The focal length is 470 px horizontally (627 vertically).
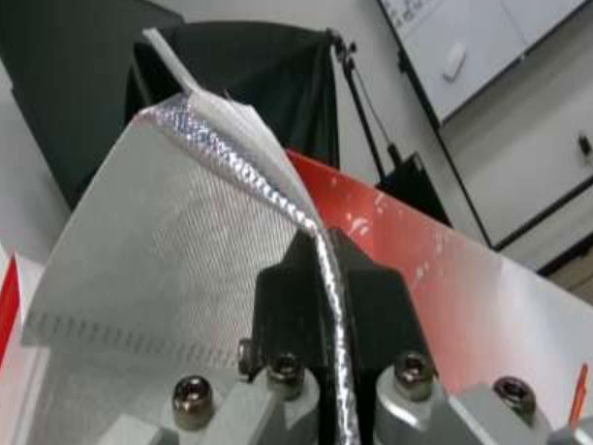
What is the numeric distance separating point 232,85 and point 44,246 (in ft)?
1.761

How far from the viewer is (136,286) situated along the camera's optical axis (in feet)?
0.547

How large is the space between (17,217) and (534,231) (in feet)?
8.187

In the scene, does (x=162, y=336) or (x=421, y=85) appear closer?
(x=162, y=336)

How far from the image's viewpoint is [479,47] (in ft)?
7.334

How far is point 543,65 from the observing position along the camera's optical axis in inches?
97.68

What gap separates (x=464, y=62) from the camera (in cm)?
225.6

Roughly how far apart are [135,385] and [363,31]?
8.282ft

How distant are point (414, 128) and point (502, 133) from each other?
1.554ft

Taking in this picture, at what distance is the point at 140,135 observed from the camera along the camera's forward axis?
15.8 cm

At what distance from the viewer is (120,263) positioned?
0.537 ft

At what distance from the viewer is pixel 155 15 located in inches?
52.35

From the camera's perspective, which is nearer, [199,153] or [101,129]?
[199,153]

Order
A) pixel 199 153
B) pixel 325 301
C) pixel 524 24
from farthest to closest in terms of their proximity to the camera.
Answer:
1. pixel 524 24
2. pixel 199 153
3. pixel 325 301

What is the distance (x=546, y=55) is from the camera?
2473 mm

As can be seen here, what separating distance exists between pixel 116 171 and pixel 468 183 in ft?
8.758

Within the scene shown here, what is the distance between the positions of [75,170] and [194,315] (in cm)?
76.1

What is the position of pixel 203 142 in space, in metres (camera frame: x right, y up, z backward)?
(-0.031, 0.020, -0.154)

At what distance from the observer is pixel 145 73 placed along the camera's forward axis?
1145 millimetres

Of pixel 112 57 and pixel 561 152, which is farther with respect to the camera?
pixel 561 152

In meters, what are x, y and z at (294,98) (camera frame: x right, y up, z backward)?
(-0.009, 0.252, -1.291)

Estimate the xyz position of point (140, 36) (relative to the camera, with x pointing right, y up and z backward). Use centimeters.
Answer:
(-40.5, 35.9, -120.6)

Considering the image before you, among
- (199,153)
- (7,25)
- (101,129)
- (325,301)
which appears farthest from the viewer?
(101,129)
